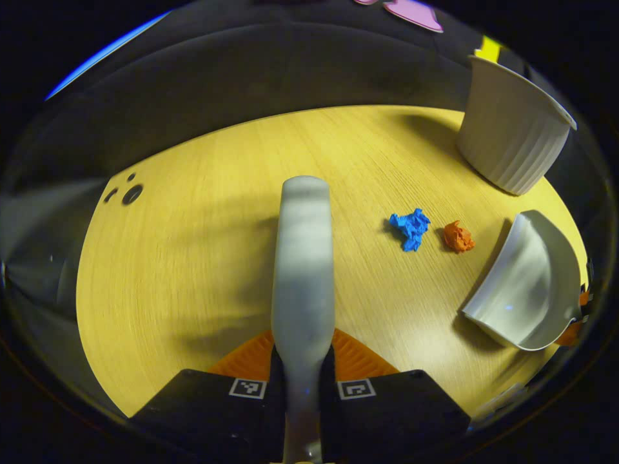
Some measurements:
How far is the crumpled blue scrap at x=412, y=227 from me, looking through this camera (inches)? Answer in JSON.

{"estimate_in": 8.1}

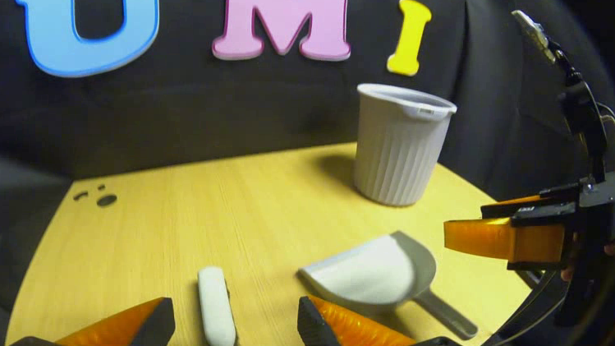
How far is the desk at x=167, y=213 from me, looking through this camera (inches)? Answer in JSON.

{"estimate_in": 16.8}

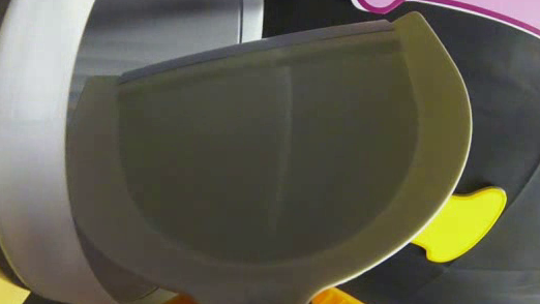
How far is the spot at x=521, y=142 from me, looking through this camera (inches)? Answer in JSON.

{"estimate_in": 11.2}

